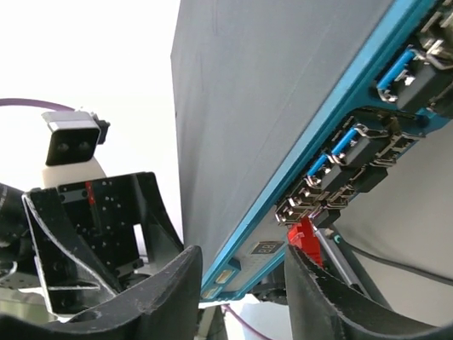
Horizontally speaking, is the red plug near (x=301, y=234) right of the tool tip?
yes

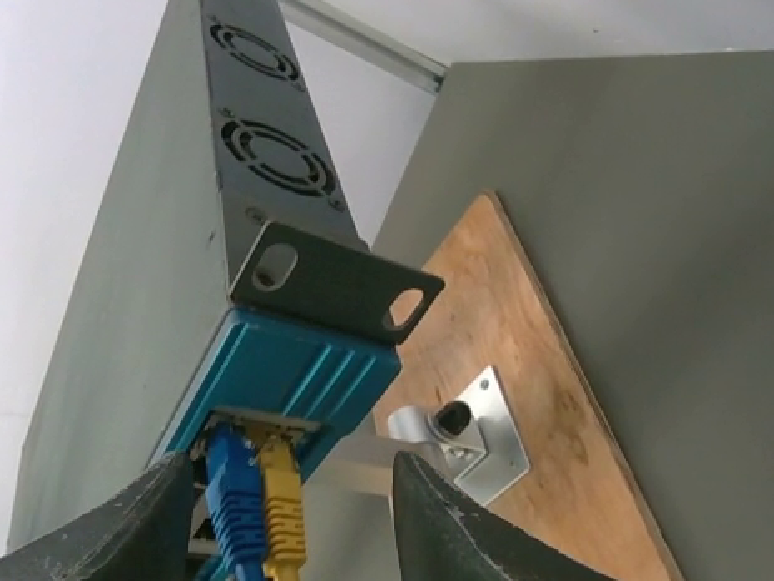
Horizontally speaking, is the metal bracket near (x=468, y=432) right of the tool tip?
yes

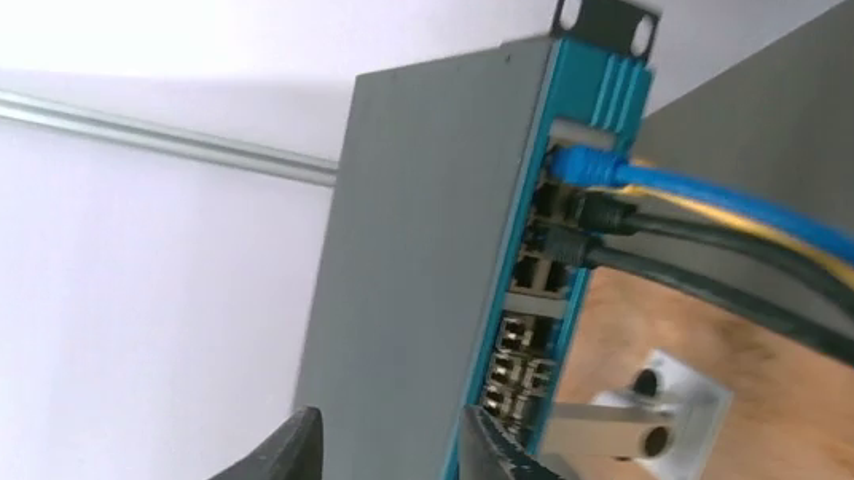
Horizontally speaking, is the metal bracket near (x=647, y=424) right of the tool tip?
yes

